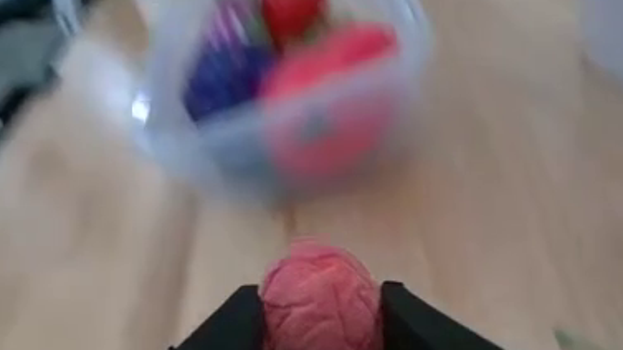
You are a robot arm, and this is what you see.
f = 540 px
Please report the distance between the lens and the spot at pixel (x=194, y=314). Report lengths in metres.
0.199
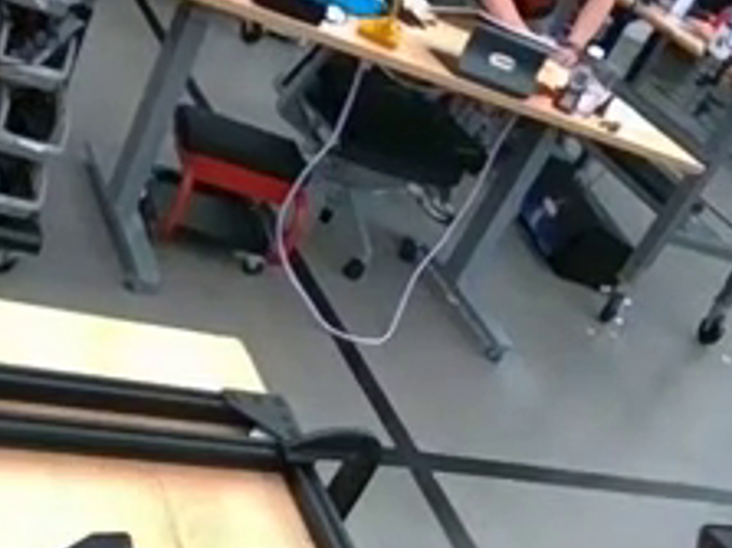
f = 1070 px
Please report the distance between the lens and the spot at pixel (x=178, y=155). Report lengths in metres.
3.058
